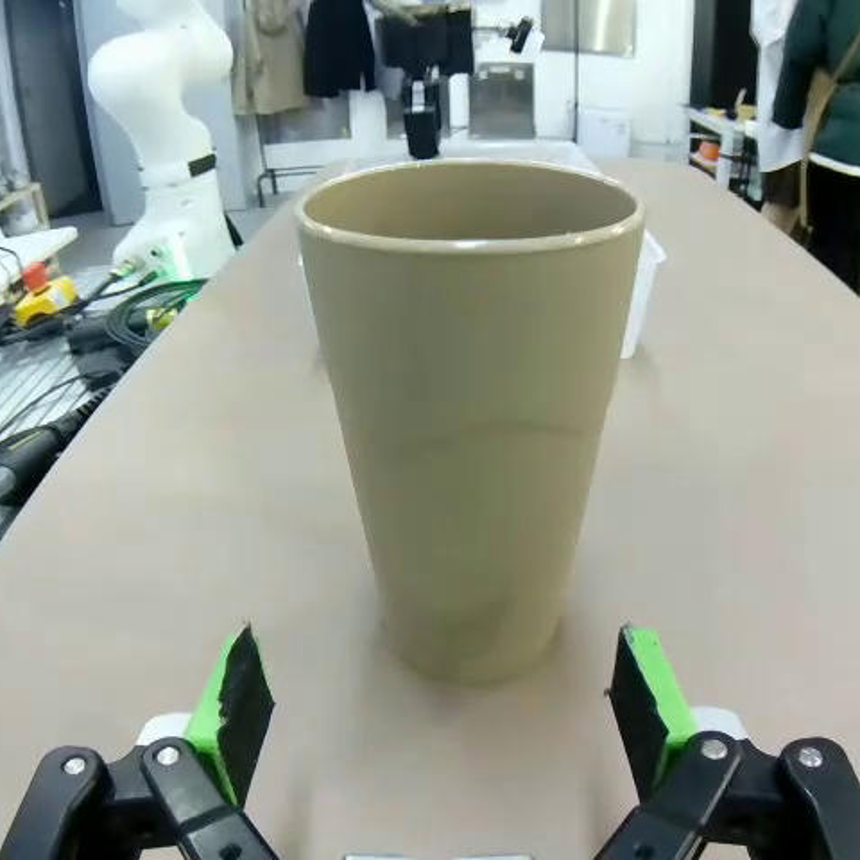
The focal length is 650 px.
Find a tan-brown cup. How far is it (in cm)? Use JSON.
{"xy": [470, 282], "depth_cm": 12.2}
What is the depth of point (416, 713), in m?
0.208
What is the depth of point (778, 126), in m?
1.707
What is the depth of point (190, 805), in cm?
7.9
